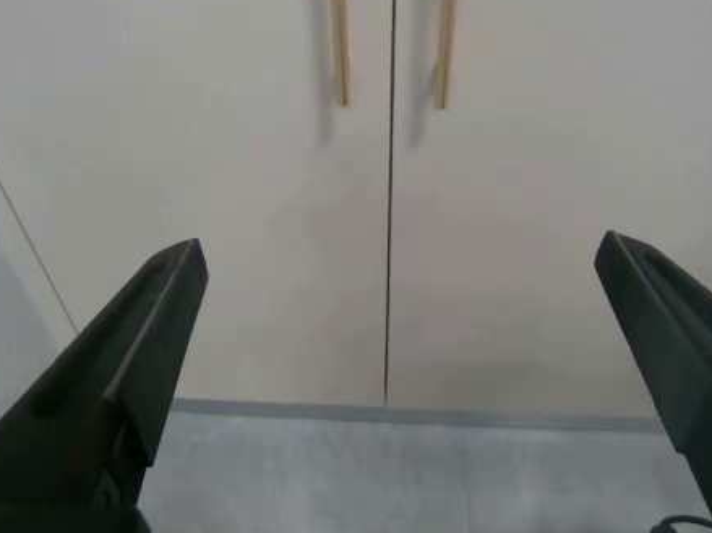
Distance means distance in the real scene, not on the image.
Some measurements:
Any idea how far pixel [223, 157] is from pixel [201, 439]?
~49.7 centimetres
What depth would a depth sensor at the camera report for pixel [201, 439]?
~80.9 centimetres
How far away does pixel [223, 157] sit from the point where this was shot?
~50.0 centimetres
Judge whether pixel [675, 83] lies more than 21 centimetres away from the camera. True or false?
True
